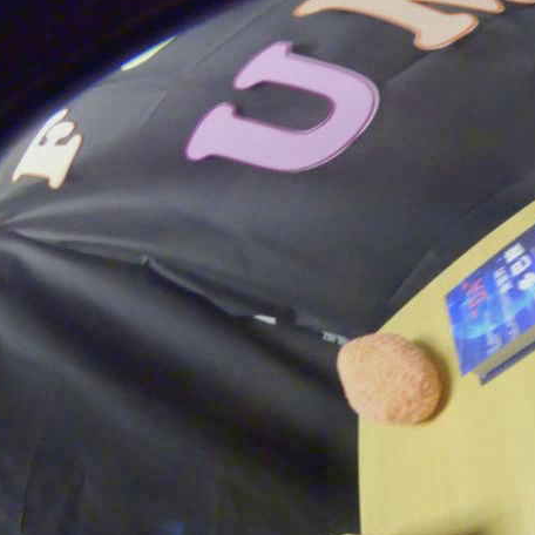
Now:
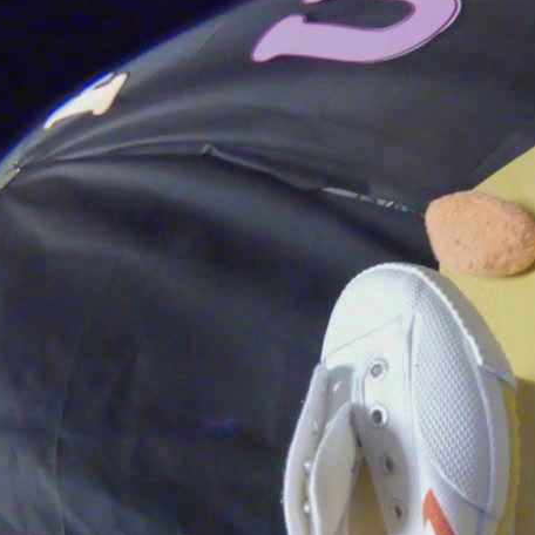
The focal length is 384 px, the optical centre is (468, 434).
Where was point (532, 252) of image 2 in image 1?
[430, 402]
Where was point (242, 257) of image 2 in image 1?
[178, 388]
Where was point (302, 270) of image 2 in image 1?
[233, 404]
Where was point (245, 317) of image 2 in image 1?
[181, 450]
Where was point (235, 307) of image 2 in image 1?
[171, 439]
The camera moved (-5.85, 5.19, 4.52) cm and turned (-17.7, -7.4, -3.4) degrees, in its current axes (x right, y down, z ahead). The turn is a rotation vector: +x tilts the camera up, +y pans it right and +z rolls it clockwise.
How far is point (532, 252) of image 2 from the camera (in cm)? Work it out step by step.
In image 1: (430, 402)
Lens distortion: too large to triangulate
Estimated depth ≈ 41.6 cm
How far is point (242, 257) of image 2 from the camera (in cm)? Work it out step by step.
In image 1: (178, 388)
Lens distortion: too large to triangulate
Estimated depth ≈ 53.3 cm
